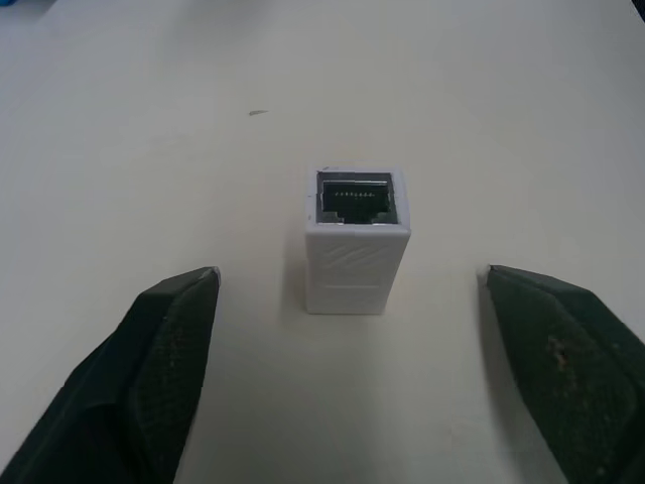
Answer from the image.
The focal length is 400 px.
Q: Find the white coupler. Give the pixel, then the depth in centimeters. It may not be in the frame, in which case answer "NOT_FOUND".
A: 357,241, 7.9 centimetres
